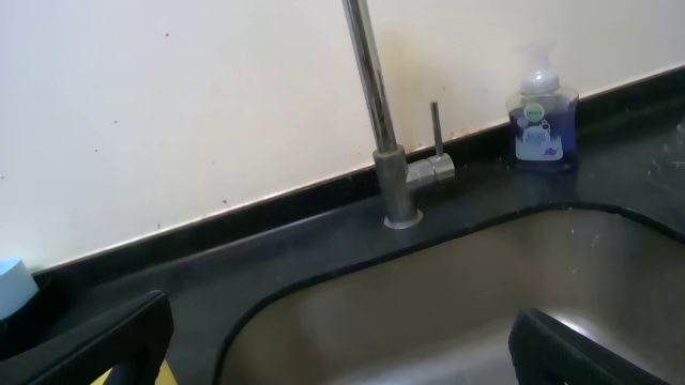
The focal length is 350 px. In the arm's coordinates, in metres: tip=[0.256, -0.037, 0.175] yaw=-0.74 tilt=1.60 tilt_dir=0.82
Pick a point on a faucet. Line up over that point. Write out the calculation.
Faucet: pixel (375, 118)
Where the gripper would land: below the image
Offset right in the image: about 0.024 m
Offset up in the image: about 0.300 m
Image right, in the arm's axes = (cos(yaw), sin(yaw)) = (cos(-0.74), sin(-0.74)) = (0.738, -0.674)
Image up, in the arm's axes = (-sin(yaw), cos(yaw)) = (0.674, 0.738)
Move = offset right * image right + offset up * image up = 0.024 * (0.738, -0.674) + 0.300 * (0.674, 0.738) = (0.220, 0.205) m
Target = tip + move = (0.256, -0.037) + (0.220, 0.205) = (0.476, 0.168) m
Length of the move = sqrt(0.220^2 + 0.205^2) = 0.301 m
Lined up before the move (within 0.02 m)? 0.301 >= 0.02, so no
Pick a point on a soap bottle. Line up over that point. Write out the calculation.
Soap bottle: pixel (544, 119)
Where the gripper would land: below the image
Offset right in the image: about 0.213 m
Offset up in the image: about 0.338 m
Image right, in the arm's axes = (cos(yaw), sin(yaw)) = (cos(-0.74), sin(-0.74)) = (0.738, -0.674)
Image up, in the arm's axes = (-sin(yaw), cos(yaw)) = (0.674, 0.738)
Move = offset right * image right + offset up * image up = 0.213 * (0.738, -0.674) + 0.338 * (0.674, 0.738) = (0.385, 0.106) m
Target = tip + move = (0.256, -0.037) + (0.385, 0.106) = (0.641, 0.069) m
Length of the move = sqrt(0.385^2 + 0.106^2) = 0.399 m
Lined up before the move (within 0.02 m)? 0.399 >= 0.02, so no
